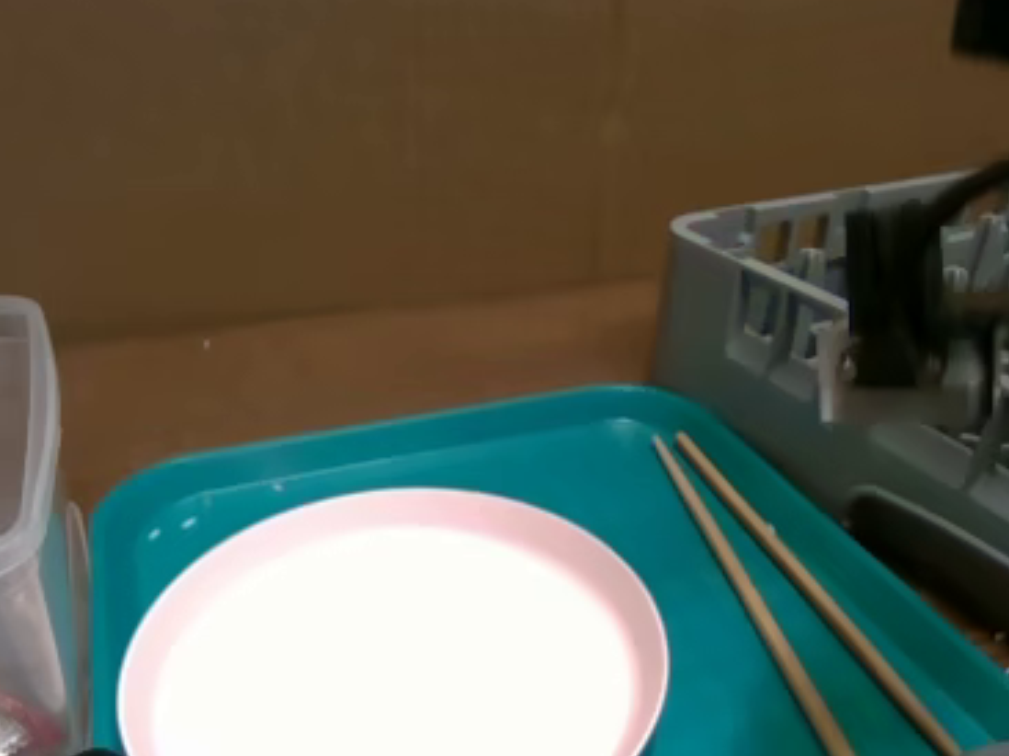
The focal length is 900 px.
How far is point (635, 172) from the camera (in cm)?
63.8
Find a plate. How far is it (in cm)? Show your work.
Location: (392, 674)
Edges: (119, 688), (665, 688)
Span in pixels = 665 − 119 = 546 px
True span ≈ 17.8 cm
Depth = focal length × true span / span in pixels = 900 × 17.8 / 546 = 29.3 cm
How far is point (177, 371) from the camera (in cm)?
52.7
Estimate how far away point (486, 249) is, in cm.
62.6
